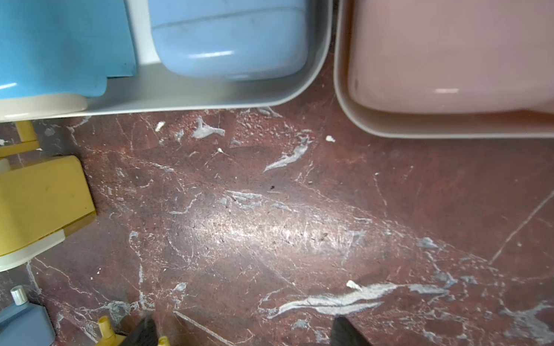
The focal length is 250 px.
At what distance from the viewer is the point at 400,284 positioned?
0.595 ft

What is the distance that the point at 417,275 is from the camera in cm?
17.8

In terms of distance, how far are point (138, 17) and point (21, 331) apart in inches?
14.03

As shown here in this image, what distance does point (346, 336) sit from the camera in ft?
0.278

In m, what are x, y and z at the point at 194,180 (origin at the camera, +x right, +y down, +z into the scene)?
(-0.065, 0.006, 0.189)

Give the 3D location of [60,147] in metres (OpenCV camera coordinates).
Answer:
(-0.199, -0.022, 0.205)

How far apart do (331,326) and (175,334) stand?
15.8 cm

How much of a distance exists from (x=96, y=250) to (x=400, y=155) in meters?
0.280

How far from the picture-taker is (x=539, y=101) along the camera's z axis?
0.258 ft

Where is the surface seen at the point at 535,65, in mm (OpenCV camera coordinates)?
(62, -24, 72)

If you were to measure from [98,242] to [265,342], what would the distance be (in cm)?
18.6

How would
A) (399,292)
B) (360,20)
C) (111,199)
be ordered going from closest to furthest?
(360,20), (399,292), (111,199)

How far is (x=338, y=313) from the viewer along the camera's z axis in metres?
0.197

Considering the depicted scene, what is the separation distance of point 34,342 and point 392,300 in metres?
0.405

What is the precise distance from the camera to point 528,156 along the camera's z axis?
15.0cm

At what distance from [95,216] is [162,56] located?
201 mm

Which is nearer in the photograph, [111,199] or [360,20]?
[360,20]

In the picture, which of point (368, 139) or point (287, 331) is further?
point (287, 331)

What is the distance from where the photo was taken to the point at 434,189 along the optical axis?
0.532 ft

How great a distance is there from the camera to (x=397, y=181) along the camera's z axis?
0.164m

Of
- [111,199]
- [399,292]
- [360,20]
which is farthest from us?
[111,199]

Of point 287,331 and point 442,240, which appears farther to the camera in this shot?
point 287,331

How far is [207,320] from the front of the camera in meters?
0.226
